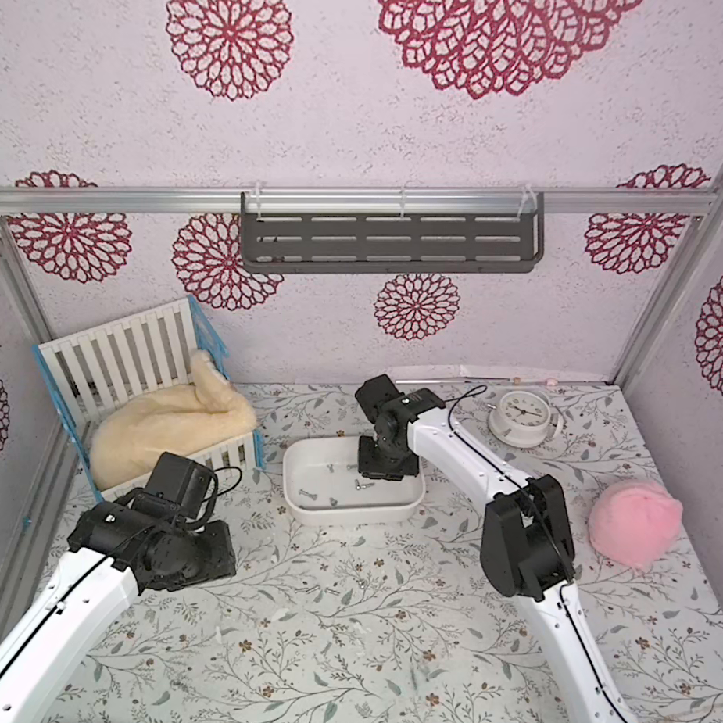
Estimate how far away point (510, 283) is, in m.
1.12
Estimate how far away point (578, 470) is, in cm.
110.3
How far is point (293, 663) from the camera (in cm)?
87.2
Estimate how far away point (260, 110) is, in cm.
86.7
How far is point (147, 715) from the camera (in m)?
0.82
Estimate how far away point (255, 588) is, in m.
0.95
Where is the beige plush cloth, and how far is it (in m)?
(135, 431), 1.036 m
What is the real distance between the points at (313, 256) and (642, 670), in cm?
81.0
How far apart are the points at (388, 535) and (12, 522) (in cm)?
69.2
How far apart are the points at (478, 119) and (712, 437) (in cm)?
65.9
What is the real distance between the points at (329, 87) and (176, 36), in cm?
21.9
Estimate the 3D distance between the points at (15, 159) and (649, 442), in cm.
124.1
